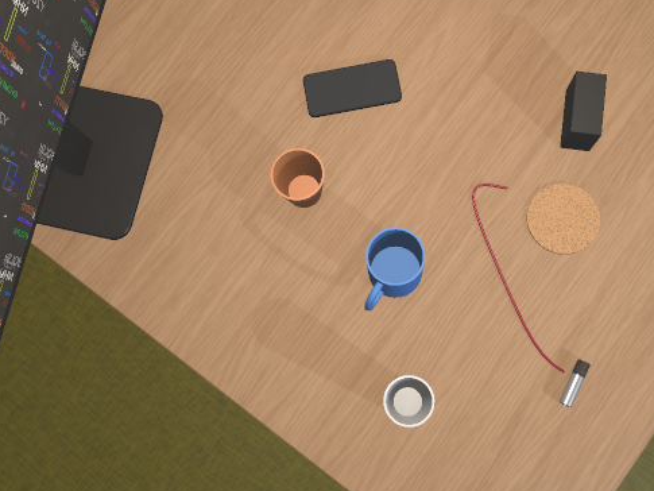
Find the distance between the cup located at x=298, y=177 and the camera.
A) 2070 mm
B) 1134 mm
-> B
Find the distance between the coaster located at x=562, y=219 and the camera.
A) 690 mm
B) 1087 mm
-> B
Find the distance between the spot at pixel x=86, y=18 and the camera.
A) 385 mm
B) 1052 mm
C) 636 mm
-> B
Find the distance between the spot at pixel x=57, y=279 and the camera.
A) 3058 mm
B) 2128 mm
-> B
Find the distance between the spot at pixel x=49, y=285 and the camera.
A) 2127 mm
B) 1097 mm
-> A
